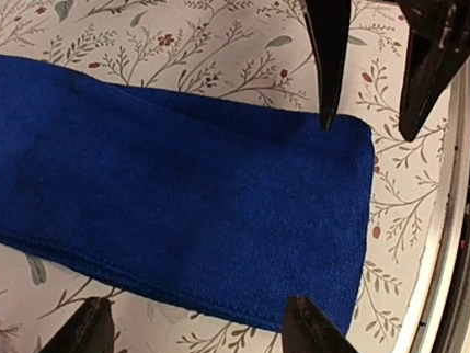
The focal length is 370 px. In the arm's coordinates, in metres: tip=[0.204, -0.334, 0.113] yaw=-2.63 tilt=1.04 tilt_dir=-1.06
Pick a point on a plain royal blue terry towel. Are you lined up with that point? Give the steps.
Plain royal blue terry towel: pixel (224, 208)
Where the gripper would land, going straight down: (198, 332)
Gap right in the picture ≈ 0.015 m
Gap up in the picture ≈ 0.070 m
Picture right, in the arm's axes = (cos(yaw), sin(yaw)) = (cos(-2.63), sin(-2.63)) = (-0.872, -0.490)
Picture up, in the arm's axes = (-sin(yaw), cos(yaw)) = (0.490, -0.872)
Move = gap right · picture right + gap up · picture up = 0.015 · (-0.872, -0.490) + 0.070 · (0.490, -0.872) = (0.021, -0.068) m
Goal = tip + move = (0.204, -0.334) + (0.021, -0.068) = (0.225, -0.402) m
Distance to move = √(0.021² + (-0.068)²) = 0.071 m
Lined up (within 0.02 m)? 0.071 ≥ 0.02, so no
